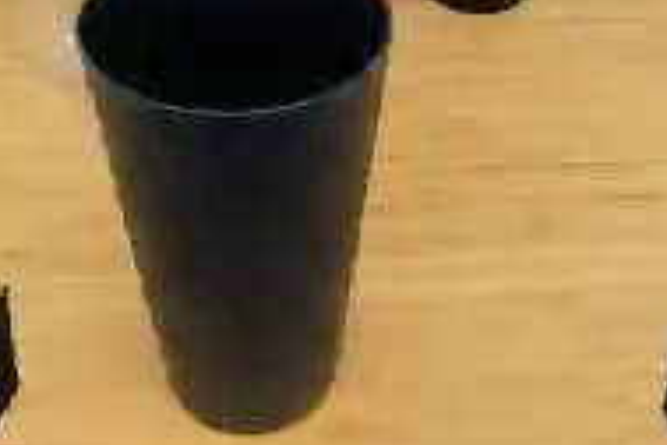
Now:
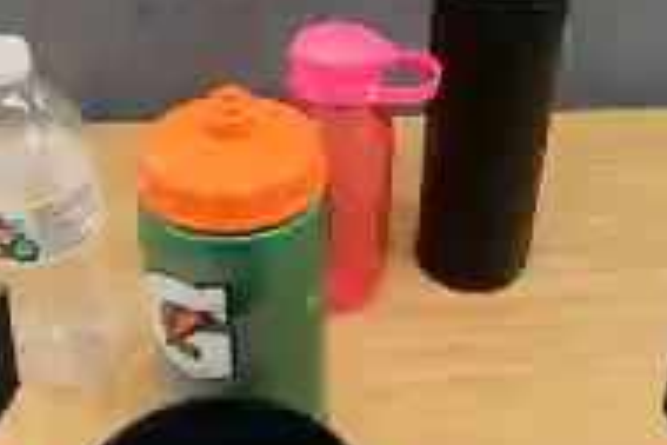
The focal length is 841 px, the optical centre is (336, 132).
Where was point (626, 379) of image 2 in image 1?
[628, 85]
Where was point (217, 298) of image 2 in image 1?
out of view
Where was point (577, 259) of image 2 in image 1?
out of view
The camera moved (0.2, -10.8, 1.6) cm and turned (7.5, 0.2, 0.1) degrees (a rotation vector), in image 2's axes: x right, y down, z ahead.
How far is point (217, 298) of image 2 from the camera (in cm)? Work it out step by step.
Match in image 1: out of view, so can't triangulate
Estimated depth ≈ 30.8 cm
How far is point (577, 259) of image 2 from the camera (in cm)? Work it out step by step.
Match in image 1: out of view, so can't triangulate
Estimated depth ≈ 57.1 cm
